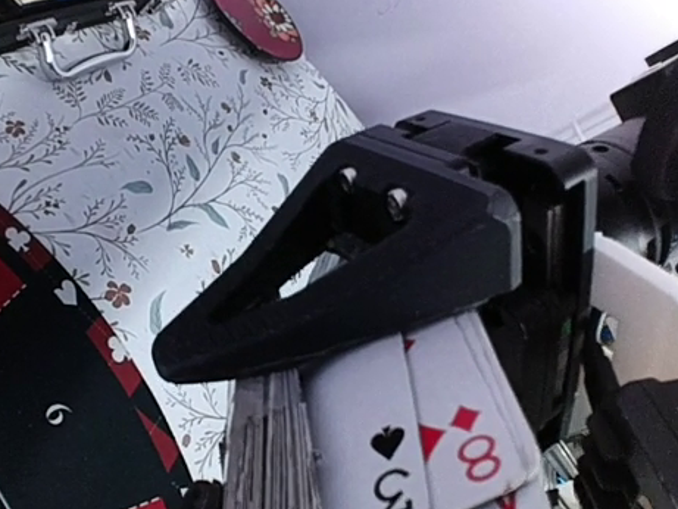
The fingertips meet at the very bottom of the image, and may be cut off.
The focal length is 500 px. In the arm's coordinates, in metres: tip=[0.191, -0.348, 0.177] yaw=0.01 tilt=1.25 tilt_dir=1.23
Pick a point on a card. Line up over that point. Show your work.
Card: at (359, 394)
Going straight down, the gripper lands at: (290, 501)
Error right in the picture ≈ -0.006 m, after correcting for the viewing angle (in raw pixels, the point is right of the landing spot)
Error up in the picture ≈ 0.017 m
Picture right, in the arm's axes = (cos(yaw), sin(yaw)) = (cos(0.01), sin(0.01)) = (1.000, 0.010)
Picture up, in the arm's axes = (-sin(yaw), cos(yaw)) = (-0.010, 1.000)
Move = error right * picture right + error up * picture up = -0.006 * (1.000, 0.010) + 0.017 * (-0.010, 1.000) = (-0.006, 0.017) m
New position = tip + move = (0.191, -0.348) + (-0.006, 0.017) = (0.185, -0.331) m
Distance to move = sqrt((-0.006)^2 + 0.017^2) = 0.018 m
Lined up to begin with (within 0.02 m)? 0.018 < 0.02, so yes
